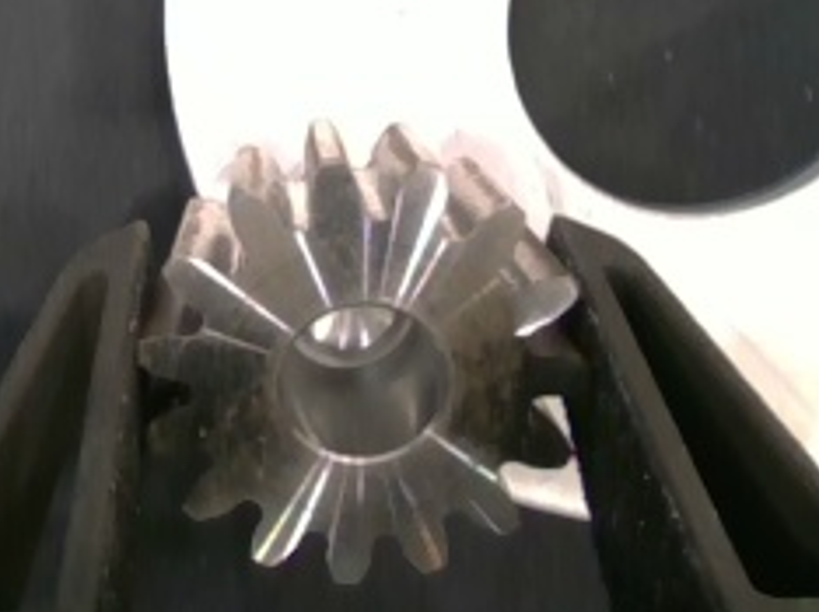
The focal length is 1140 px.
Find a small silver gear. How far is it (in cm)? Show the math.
Pixel: (362, 281)
Edge pixels: (300, 544), (407, 134)
Apparent size = sqrt((407 - 300)^2 + (544 - 134)^2) = 424 px
Real size ≈ 4.2 cm
Distance from the camera = focal length * real size / apparent size = 1140 * 4.2 / 424 = 11.3 cm
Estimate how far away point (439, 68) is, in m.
0.14
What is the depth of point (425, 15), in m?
0.14
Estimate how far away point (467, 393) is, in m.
0.11
